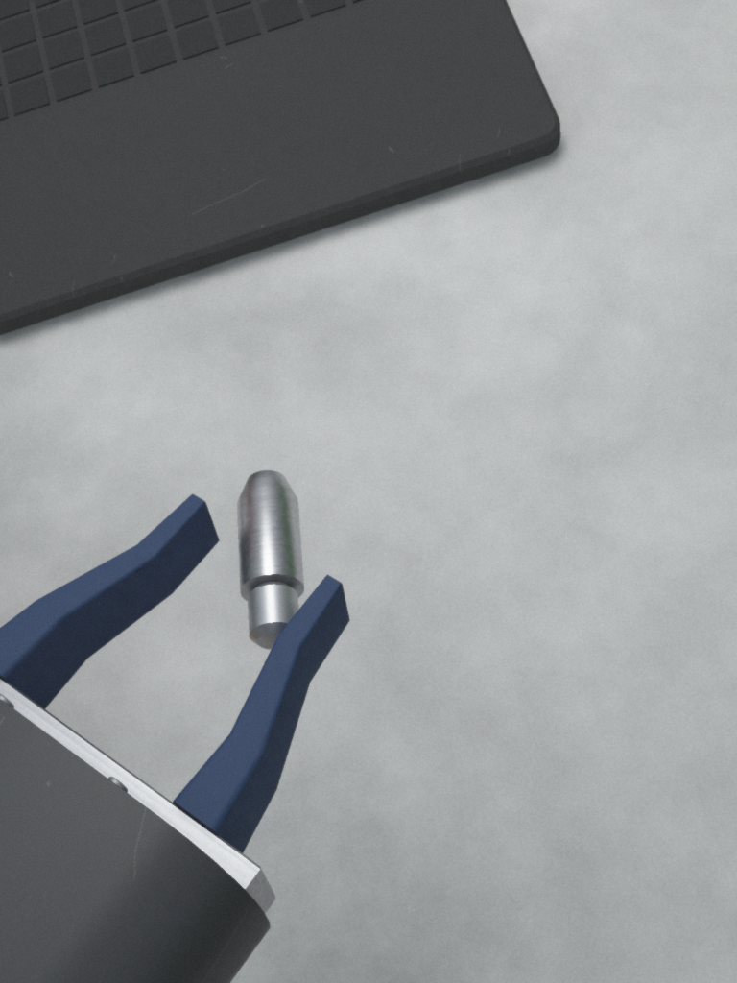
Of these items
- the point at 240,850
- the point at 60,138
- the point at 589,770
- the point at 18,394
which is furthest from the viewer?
the point at 60,138

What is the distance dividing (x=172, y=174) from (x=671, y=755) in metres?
0.298

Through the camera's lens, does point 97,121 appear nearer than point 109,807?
No

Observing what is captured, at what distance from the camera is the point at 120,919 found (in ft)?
0.792

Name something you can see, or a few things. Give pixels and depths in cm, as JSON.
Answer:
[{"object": "plug", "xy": [269, 554], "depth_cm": 30.4}]

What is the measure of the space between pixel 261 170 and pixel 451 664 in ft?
0.709

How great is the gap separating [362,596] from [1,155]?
251 millimetres

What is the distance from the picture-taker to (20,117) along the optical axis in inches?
21.04

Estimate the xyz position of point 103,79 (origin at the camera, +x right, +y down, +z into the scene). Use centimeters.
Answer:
(-11.3, -17.6, 53.5)

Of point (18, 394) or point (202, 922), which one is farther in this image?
point (18, 394)

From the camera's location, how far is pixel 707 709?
0.403m

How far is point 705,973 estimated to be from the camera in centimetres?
37.2

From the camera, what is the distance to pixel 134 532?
1.510 feet

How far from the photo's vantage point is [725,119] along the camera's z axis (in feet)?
1.617

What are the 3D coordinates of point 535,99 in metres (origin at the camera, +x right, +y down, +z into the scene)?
(0.066, -0.155, 0.496)

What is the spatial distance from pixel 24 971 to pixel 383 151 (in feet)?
1.156

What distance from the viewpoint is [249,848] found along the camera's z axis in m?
0.408

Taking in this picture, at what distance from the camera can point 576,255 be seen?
0.478 m
